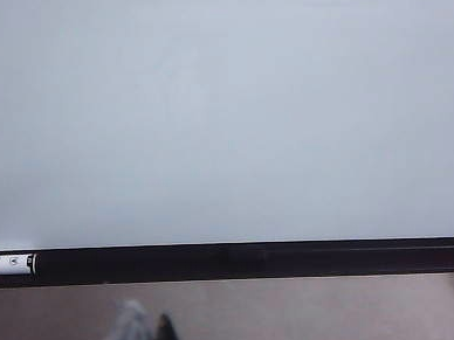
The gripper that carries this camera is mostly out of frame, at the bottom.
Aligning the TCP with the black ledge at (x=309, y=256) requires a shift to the right.
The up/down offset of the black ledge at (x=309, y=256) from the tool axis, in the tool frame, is 24 cm down.
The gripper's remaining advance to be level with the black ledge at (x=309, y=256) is 28 cm.
